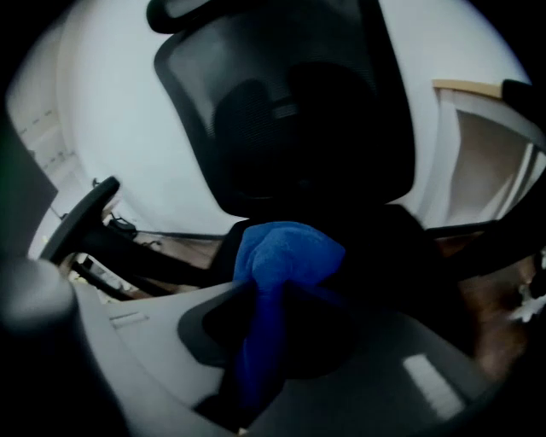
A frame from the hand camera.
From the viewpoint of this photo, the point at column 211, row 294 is 2.5 in away.
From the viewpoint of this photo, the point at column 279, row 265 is 3.9 in away.
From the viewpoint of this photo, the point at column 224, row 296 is 2.5 in away.
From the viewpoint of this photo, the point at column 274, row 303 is 3.6 in away.
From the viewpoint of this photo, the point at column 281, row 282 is 3.7 in away.
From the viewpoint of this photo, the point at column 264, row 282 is 3.7 in away.
